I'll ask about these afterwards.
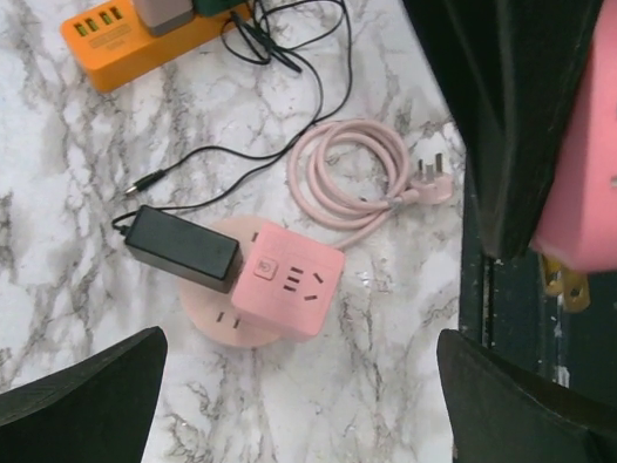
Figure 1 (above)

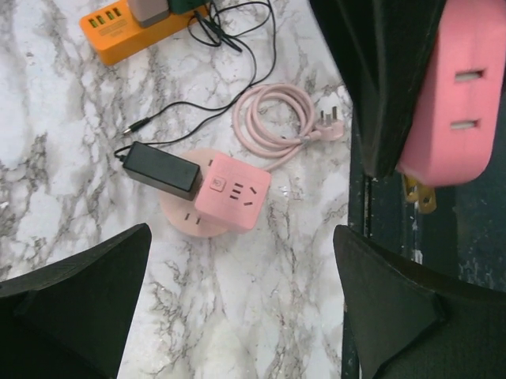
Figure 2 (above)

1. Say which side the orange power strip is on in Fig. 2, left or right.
Left.
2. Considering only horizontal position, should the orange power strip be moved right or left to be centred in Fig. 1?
Right.
